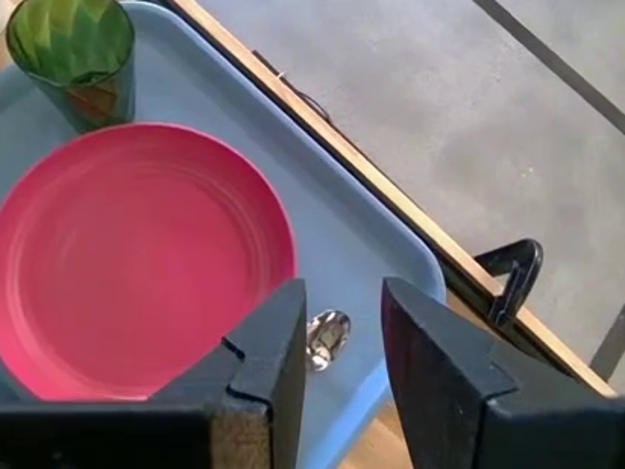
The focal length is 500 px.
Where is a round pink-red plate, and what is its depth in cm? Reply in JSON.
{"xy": [138, 251], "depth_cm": 43.5}
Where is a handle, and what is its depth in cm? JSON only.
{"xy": [513, 260], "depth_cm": 49.7}
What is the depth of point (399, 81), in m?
1.574
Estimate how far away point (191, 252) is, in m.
0.443
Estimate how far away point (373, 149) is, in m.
1.486
